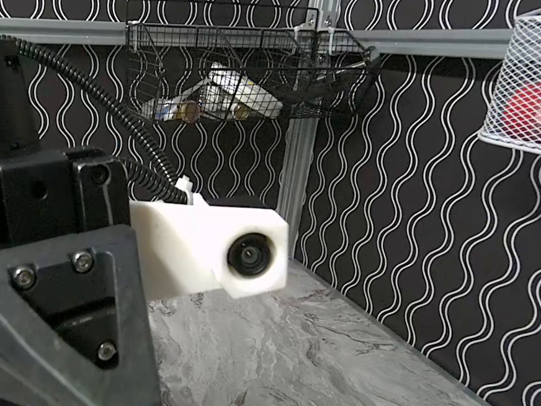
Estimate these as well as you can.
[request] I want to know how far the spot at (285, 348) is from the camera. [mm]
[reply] 636
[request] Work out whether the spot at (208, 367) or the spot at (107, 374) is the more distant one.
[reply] spot at (208, 367)
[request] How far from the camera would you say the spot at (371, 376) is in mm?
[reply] 626
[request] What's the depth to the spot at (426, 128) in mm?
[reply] 706
